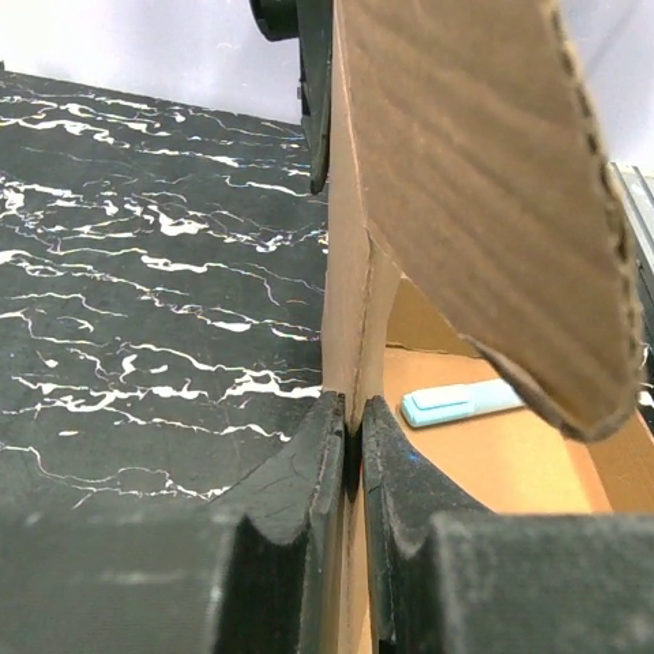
How far forward along the gripper's axis does the blue marker sit relative to the gripper's fingertips in centimeters? Format: JSON
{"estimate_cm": 12.9}
gap between jaw tips and the box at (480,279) in centimeters? Format: JSON
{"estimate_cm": 7.8}
How much left-right adjustment before the fingers are lined up with the blue marker in centimeters? Format: JSON Use signs: + is right.
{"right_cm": 5.3}
